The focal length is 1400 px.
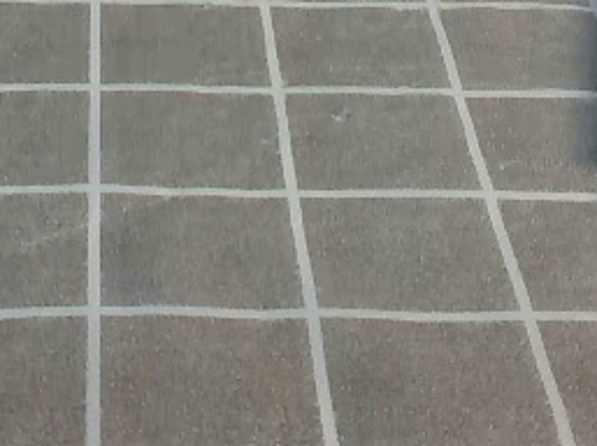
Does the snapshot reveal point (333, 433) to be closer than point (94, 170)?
Yes

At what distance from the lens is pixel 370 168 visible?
0.366m

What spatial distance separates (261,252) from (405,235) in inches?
1.45

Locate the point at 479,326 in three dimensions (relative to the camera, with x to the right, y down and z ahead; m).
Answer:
(0.041, 0.024, 0.332)

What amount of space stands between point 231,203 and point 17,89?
7.0cm

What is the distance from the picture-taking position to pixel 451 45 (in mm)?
408

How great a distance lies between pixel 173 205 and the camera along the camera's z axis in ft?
1.143

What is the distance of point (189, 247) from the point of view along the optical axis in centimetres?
33.9

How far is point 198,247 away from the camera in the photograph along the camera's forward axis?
33.9 centimetres

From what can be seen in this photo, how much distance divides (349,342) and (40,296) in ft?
0.235

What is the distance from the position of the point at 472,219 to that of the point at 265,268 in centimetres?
5.6

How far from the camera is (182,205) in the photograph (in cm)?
34.9

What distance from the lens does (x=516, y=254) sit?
0.350m

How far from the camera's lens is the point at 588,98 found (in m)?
0.396

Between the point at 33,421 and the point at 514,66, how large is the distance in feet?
0.591

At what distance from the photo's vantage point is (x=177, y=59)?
390 mm

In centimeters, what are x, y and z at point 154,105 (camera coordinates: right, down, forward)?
(-3.9, -3.2, 37.5)

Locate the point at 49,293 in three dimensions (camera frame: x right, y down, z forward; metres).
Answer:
(-0.058, 0.017, 0.324)

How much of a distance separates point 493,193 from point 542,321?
0.140ft

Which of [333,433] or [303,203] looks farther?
[303,203]

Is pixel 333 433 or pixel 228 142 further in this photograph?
pixel 228 142
